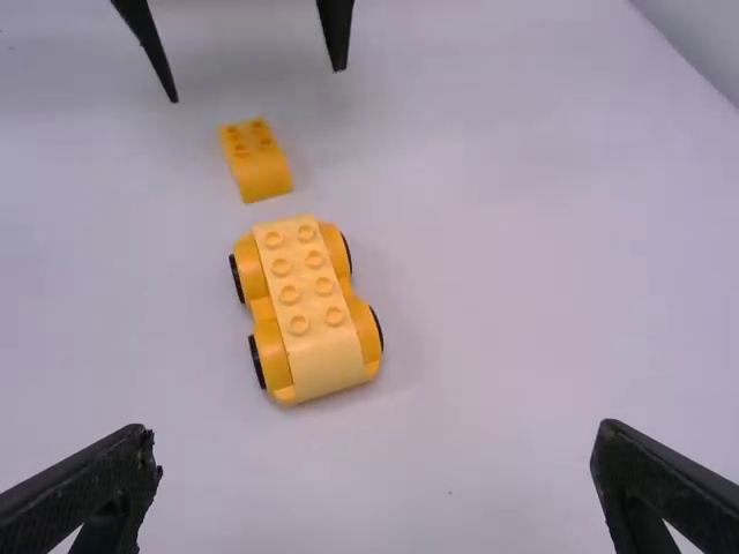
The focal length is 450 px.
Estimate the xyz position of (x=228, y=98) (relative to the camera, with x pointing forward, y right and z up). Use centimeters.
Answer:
(32.7, -10.4, 13.3)

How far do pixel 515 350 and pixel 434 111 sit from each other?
0.196 meters

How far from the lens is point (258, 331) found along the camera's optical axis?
20.3 centimetres

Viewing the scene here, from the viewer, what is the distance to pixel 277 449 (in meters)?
0.207

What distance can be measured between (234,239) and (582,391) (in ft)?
0.689

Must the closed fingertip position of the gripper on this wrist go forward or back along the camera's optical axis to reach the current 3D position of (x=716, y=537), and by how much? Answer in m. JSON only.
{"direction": "back", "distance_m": 0.033}

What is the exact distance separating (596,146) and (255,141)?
9.94 inches

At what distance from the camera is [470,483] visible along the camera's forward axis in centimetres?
20.8

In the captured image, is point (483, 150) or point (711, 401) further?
point (483, 150)

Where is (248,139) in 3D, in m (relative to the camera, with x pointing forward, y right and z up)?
(0.278, -0.075, 0.088)

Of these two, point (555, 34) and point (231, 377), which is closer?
point (231, 377)

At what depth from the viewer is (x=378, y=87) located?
0.351 m

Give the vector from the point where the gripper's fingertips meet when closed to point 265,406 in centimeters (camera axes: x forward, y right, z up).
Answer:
(12.2, -5.1, -2.5)

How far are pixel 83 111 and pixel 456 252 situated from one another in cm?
26.9

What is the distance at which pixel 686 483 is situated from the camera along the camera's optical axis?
6.7 cm

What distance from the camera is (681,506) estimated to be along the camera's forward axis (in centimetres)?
6.8

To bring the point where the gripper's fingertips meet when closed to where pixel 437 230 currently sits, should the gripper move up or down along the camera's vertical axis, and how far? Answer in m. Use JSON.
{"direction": "up", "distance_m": 0.067}

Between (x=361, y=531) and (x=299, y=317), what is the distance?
0.096 m

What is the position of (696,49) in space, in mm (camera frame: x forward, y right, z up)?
(445, 323, 232)

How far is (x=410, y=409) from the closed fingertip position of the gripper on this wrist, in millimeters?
133

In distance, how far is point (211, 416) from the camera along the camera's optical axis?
21.2cm

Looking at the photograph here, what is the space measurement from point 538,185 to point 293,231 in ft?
0.604

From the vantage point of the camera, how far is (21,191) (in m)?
0.267

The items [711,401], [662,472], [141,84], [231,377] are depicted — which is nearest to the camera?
[662,472]

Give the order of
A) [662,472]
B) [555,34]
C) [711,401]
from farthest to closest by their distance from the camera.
[555,34] → [711,401] → [662,472]

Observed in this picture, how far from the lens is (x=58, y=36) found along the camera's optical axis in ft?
1.125

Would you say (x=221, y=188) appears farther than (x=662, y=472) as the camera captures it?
Yes
